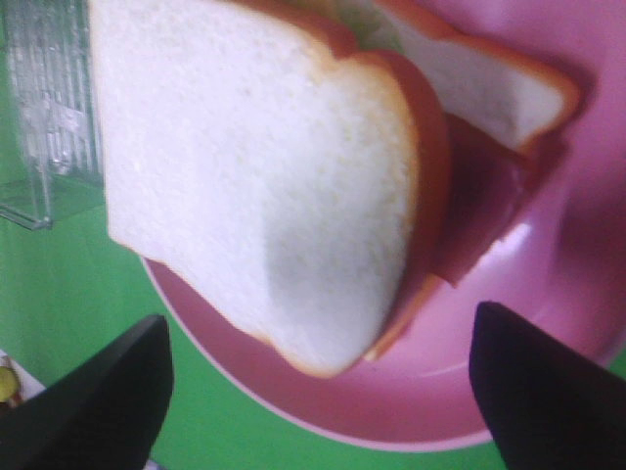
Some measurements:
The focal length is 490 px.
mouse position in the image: not in the image
sensor-to-point [279, 223] distance (metres): 0.136
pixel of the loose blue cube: loose blue cube not found
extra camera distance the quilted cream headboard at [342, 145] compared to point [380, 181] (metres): not in this picture
the sandwich at [245, 165] camera range (metres): 0.137
